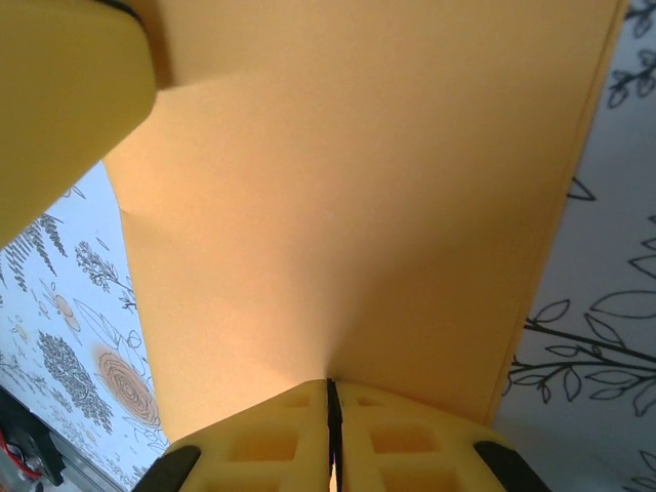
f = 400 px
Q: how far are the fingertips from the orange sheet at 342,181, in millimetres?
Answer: 53 millimetres
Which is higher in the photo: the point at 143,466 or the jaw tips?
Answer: the jaw tips
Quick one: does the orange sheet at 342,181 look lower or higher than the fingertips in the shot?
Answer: higher
